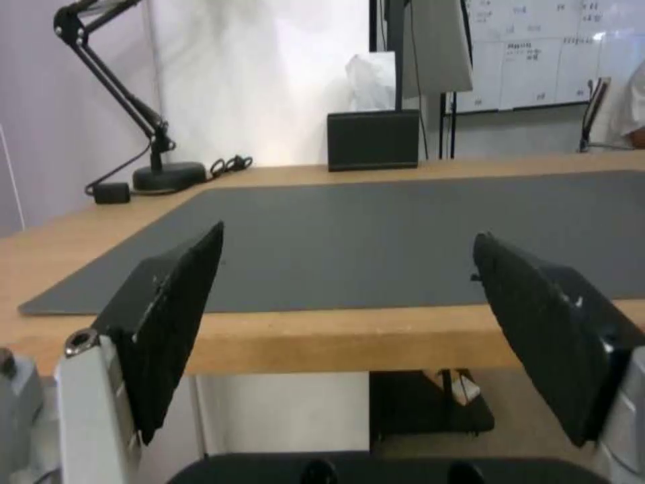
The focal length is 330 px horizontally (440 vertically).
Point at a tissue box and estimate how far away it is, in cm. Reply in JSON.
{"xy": [373, 140], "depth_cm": 71.1}
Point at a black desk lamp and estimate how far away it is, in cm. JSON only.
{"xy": [173, 177], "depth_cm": 64.6}
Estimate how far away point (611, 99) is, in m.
1.863
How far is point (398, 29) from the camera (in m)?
0.882
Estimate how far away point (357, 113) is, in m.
0.710
